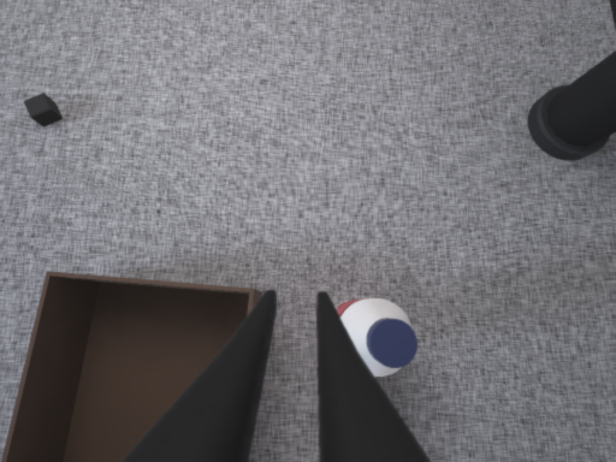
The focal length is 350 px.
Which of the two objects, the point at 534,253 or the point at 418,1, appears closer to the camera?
the point at 534,253

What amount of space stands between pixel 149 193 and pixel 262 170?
127mm

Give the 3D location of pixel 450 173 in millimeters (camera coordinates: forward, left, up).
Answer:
(408, -166, 67)

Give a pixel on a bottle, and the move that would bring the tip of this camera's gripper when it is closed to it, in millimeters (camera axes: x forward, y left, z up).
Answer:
[381,336], offset (63, -52, -34)

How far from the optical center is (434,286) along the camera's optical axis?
0.380m

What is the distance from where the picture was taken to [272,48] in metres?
0.432

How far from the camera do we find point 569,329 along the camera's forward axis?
1.237ft

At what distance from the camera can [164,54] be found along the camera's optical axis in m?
0.424

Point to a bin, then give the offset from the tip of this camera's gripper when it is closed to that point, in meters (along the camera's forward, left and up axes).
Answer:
(113, 361), offset (0.190, 0.188, -0.097)

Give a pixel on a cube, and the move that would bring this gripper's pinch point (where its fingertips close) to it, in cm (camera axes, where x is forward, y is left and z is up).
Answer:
[42,110], offset (22.0, 28.2, 16.3)

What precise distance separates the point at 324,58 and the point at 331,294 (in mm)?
287

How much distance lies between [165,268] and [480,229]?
13.78 inches

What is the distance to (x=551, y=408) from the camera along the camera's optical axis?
36.0 cm

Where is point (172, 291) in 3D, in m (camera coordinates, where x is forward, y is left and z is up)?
(0.364, 0.141, -0.063)

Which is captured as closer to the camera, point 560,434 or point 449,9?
point 560,434

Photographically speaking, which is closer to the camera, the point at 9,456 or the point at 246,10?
the point at 9,456

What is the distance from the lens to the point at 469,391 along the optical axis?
35.9 centimetres

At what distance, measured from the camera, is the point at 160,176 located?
15.45 inches

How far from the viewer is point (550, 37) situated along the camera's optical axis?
17.85 inches

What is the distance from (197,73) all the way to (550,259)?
1.513 feet
